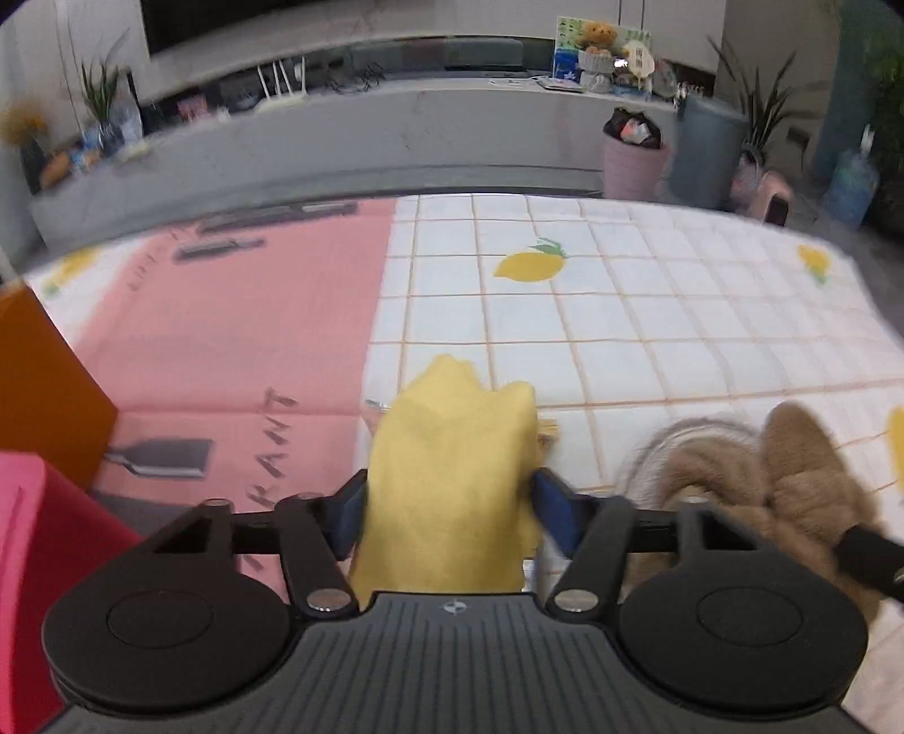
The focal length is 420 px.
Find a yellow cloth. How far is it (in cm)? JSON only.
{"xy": [450, 523], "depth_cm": 11.6}
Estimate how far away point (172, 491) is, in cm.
17.5
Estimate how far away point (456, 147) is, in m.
1.315
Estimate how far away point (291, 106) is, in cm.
116.0
